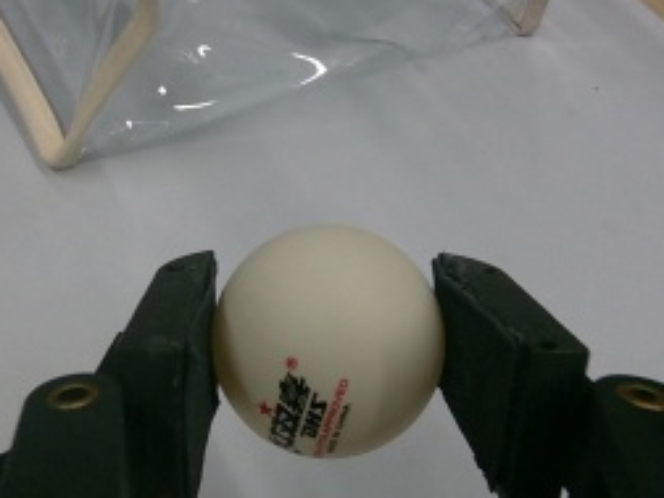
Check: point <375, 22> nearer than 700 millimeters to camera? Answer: Yes.
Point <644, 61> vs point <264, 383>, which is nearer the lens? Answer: The closer one is point <264, 383>.
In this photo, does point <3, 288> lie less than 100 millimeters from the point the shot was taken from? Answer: No.
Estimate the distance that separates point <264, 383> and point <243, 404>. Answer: Around 7 millimeters, point to point.
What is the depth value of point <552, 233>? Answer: Close to 234 millimeters.
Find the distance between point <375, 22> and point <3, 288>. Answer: I get 206 millimeters.
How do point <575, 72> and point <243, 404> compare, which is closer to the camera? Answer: Point <243, 404>.
